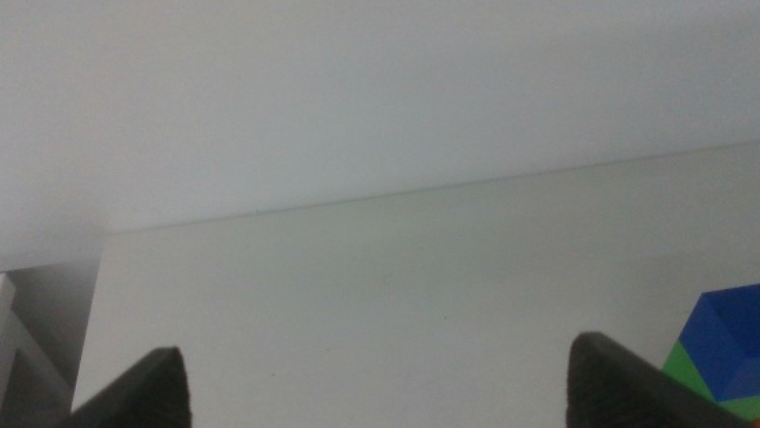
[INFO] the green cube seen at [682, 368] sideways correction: Right by 0.220 metres.
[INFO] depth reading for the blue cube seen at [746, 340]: 0.380 metres.
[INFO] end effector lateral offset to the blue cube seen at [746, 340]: Right by 0.229 metres.
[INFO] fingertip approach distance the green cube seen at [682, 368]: 0.275 metres.
